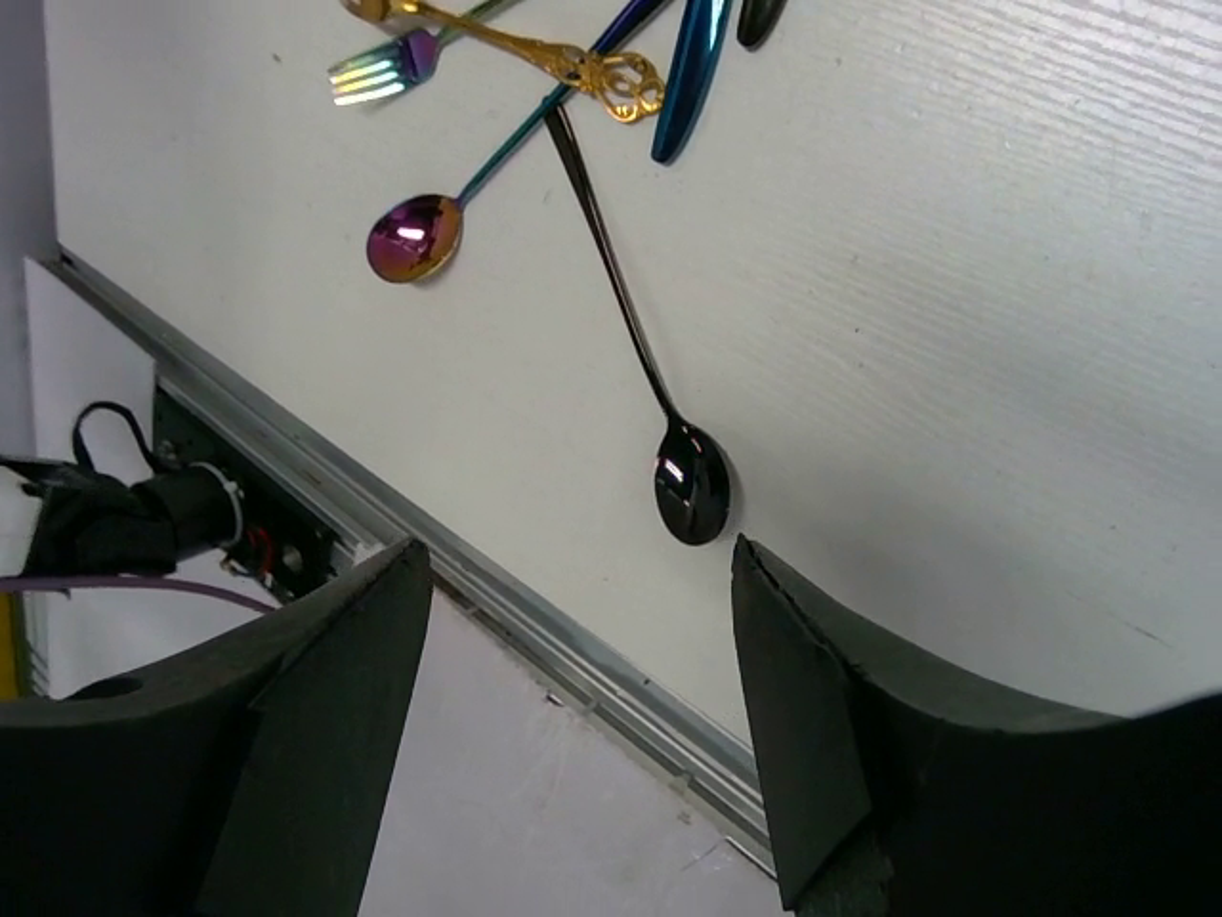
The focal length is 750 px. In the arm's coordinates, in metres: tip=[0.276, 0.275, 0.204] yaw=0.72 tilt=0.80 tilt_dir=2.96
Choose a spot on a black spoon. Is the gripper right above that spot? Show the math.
Black spoon: pixel (690, 469)
Spot straight below the gripper: (847, 401)
Offset right in the image ≈ -0.061 m
Offset up in the image ≈ -0.035 m
Image right, in the arm's axes = (cos(yaw), sin(yaw)) = (cos(0.72), sin(0.72)) = (0.752, 0.659)
Image up, in the arm's axes = (-sin(yaw), cos(yaw)) = (-0.659, 0.752)
Move = offset right × image right + offset up × image up = -0.061 × (0.752, 0.659) + (-0.035) × (-0.659, 0.752) = (-0.023, -0.067) m
New position = tip + move = (0.276, 0.275) + (-0.023, -0.067) = (0.253, 0.208) m
Distance to move = √((-0.023)² + (-0.067)²) = 0.071 m
Lined up (within 0.02 m)? 0.071 ≥ 0.02, so no
